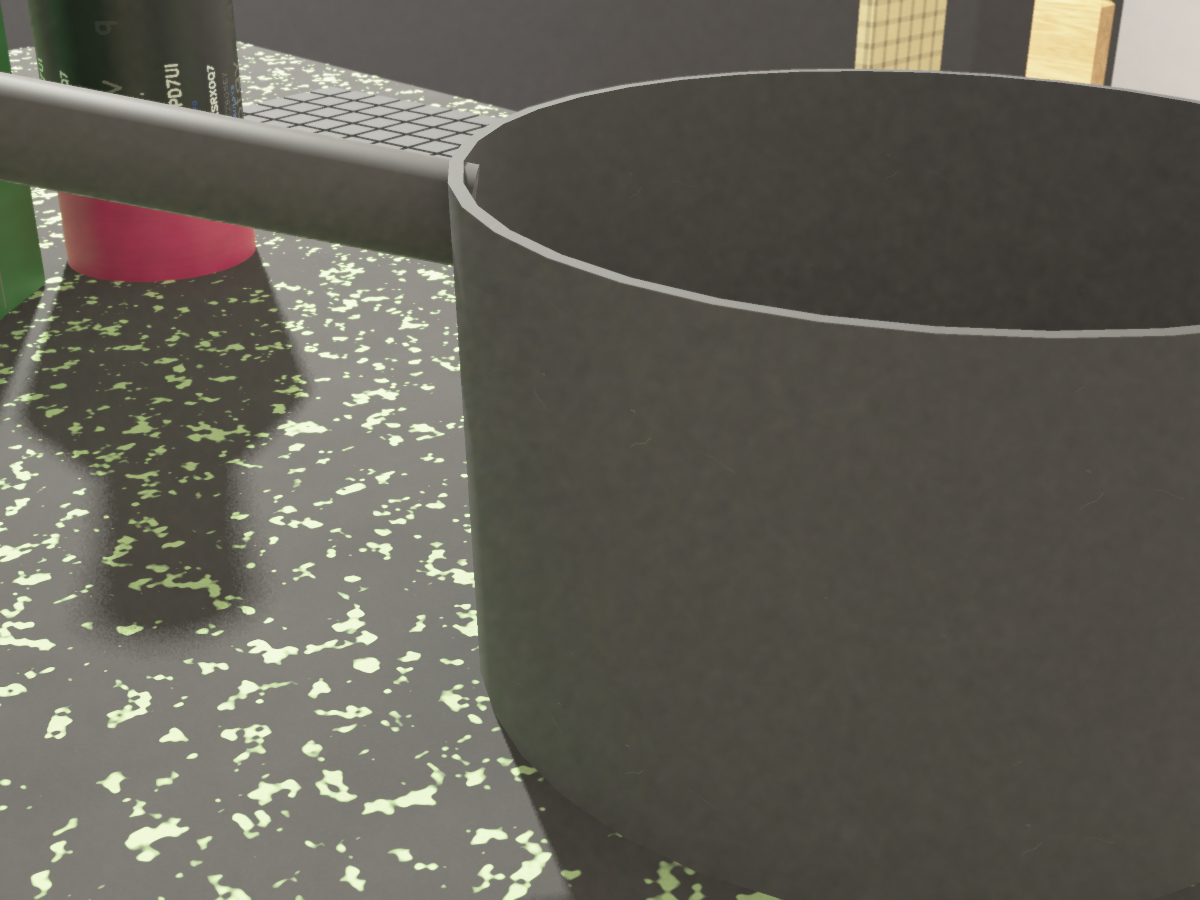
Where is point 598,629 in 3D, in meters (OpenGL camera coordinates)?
(0.000, -0.033, -0.277)

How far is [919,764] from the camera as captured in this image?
25.7 cm

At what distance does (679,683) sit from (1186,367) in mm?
101

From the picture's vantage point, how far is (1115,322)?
1.301 feet

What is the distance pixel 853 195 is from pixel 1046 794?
200 mm

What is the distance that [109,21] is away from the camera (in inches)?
21.62

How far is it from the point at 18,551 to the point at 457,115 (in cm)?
44.2

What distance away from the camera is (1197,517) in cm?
23.9

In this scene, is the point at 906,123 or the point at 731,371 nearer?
the point at 731,371

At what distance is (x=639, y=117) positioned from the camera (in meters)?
0.384

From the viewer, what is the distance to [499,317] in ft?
0.898

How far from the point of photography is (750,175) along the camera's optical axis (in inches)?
15.96

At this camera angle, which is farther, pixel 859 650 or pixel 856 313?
pixel 856 313

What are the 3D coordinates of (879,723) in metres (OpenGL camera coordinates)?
(0.048, -0.047, -0.255)

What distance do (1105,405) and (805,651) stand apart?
64mm

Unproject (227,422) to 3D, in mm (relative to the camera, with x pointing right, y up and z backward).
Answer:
(-117, 9, -471)

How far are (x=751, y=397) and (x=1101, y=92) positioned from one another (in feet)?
0.641

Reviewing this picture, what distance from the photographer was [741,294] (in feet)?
1.374

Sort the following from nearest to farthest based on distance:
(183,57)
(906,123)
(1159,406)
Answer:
1. (1159,406)
2. (906,123)
3. (183,57)

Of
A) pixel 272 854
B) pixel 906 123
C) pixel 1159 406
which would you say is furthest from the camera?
pixel 906 123

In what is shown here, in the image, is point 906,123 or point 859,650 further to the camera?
point 906,123

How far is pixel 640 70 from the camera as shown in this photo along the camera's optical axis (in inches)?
129.89

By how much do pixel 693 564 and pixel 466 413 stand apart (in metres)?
0.077
